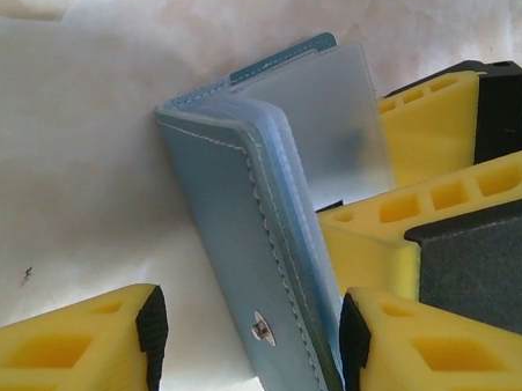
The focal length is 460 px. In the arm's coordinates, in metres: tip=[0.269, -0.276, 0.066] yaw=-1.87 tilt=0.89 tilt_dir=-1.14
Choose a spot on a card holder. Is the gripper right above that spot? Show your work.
Card holder: at (234, 242)
Spot straight below the gripper: (132, 270)
Error right in the picture ≈ 0.014 m
Error up in the picture ≈ 0.010 m
Picture right, in the arm's axes = (cos(yaw), sin(yaw)) = (cos(-1.87), sin(-1.87)) = (-0.295, -0.956)
Picture up, in the arm's axes = (-sin(yaw), cos(yaw)) = (0.956, -0.295)
Move = error right × picture right + error up × picture up = 0.014 × (-0.295, -0.956) + 0.010 × (0.956, -0.295) = (0.005, -0.016) m
Goal = tip + move = (0.269, -0.276) + (0.005, -0.016) = (0.274, -0.292) m
Distance to move = √(0.005² + (-0.016)²) = 0.017 m
Lined up (within 0.02 m)? 0.017 < 0.02, so yes
